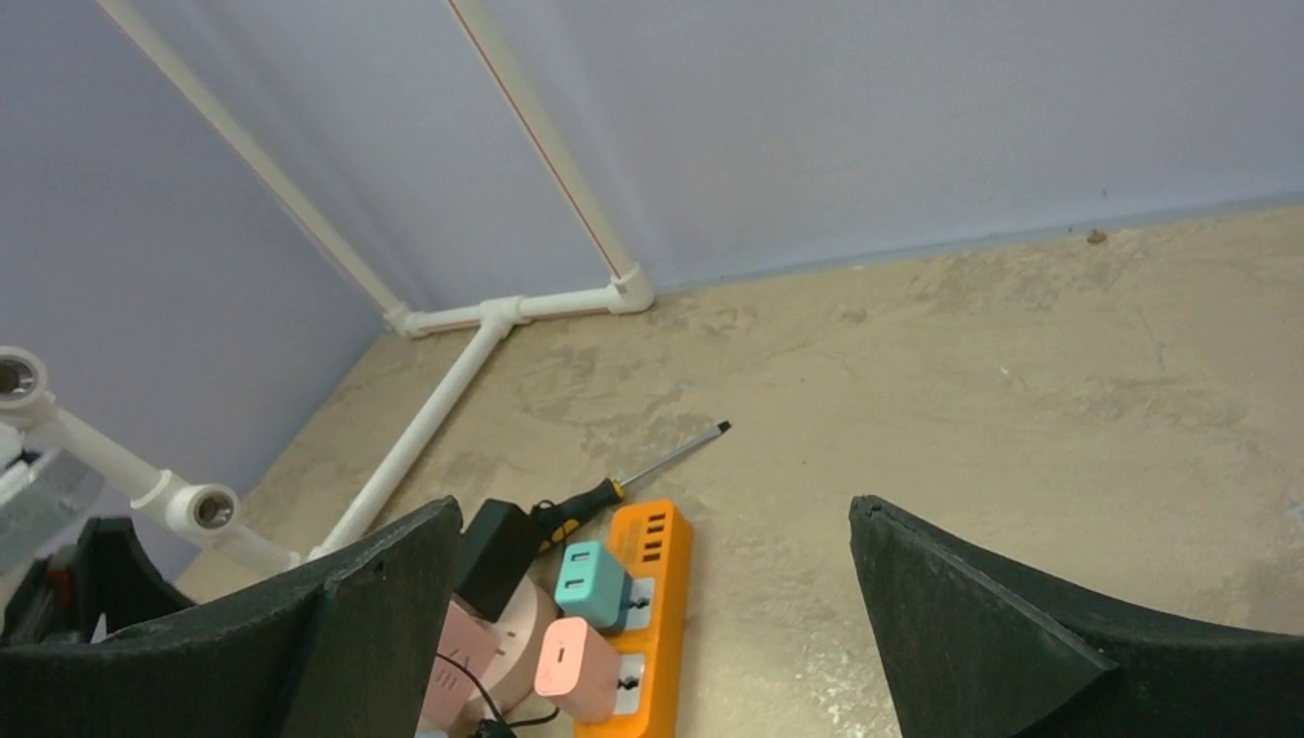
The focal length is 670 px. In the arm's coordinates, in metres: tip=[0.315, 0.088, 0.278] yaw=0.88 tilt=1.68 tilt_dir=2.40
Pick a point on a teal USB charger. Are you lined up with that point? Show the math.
Teal USB charger: at (591, 595)
Spot straight below the gripper: below the image
Offset right in the image ≈ -0.129 m
Offset up in the image ≈ 0.117 m
Image right, in the arm's axes = (cos(yaw), sin(yaw)) = (cos(0.88), sin(0.88)) = (0.637, 0.771)
Image up, in the arm's axes = (-sin(yaw), cos(yaw)) = (-0.771, 0.637)
Move = offset right · image right + offset up · image up = -0.129 · (0.637, 0.771) + 0.117 · (-0.771, 0.637) = (-0.172, -0.025) m
Target = tip + move = (0.315, 0.088) + (-0.172, -0.025) = (0.143, 0.063) m
Distance to move = √((-0.172)² + (-0.025)²) = 0.174 m
Lined up (within 0.02 m)? 0.174 ≥ 0.02, so no
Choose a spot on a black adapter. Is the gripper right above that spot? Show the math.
Black adapter: at (505, 537)
Spot straight below the gripper: below the image
Offset right in the image ≈ -0.207 m
Offset up in the image ≈ 0.186 m
Image right, in the arm's axes = (cos(yaw), sin(yaw)) = (cos(0.88), sin(0.88)) = (0.637, 0.771)
Image up, in the arm's axes = (-sin(yaw), cos(yaw)) = (-0.771, 0.637)
Move = offset right · image right + offset up · image up = -0.207 · (0.637, 0.771) + 0.186 · (-0.771, 0.637) = (-0.275, -0.041) m
Target = tip + move = (0.315, 0.088) + (-0.275, -0.041) = (0.040, 0.047) m
Distance to move = √((-0.275)² + (-0.041)²) = 0.278 m
Lined up (within 0.02 m)? 0.278 ≥ 0.02, so no
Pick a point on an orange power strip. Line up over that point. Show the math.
Orange power strip: at (649, 541)
Spot straight below the gripper: below the image
Offset right in the image ≈ -0.114 m
Offset up in the image ≈ 0.177 m
Image right, in the arm's axes = (cos(yaw), sin(yaw)) = (cos(0.88), sin(0.88)) = (0.637, 0.771)
Image up, in the arm's axes = (-sin(yaw), cos(yaw)) = (-0.771, 0.637)
Move = offset right · image right + offset up · image up = -0.114 · (0.637, 0.771) + 0.177 · (-0.771, 0.637) = (-0.209, 0.025) m
Target = tip + move = (0.315, 0.088) + (-0.209, 0.025) = (0.106, 0.113) m
Distance to move = √((-0.209)² + 0.025²) = 0.210 m
Lined up already (within 0.02 m)? 0.210 ≥ 0.02, so no
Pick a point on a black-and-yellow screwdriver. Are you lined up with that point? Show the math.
Black-and-yellow screwdriver: at (558, 518)
Spot straight below the gripper: below the image
Offset right in the image ≈ -0.190 m
Offset up in the image ≈ 0.222 m
Image right, in the arm's axes = (cos(yaw), sin(yaw)) = (cos(0.88), sin(0.88)) = (0.637, 0.771)
Image up, in the arm's axes = (-sin(yaw), cos(yaw)) = (-0.771, 0.637)
Move = offset right · image right + offset up · image up = -0.190 · (0.637, 0.771) + 0.222 · (-0.771, 0.637) = (-0.292, -0.005) m
Target = tip + move = (0.315, 0.088) + (-0.292, -0.005) = (0.023, 0.083) m
Distance to move = √((-0.292)² + (-0.005)²) = 0.292 m
Lined up (within 0.02 m)? 0.292 ≥ 0.02, so no
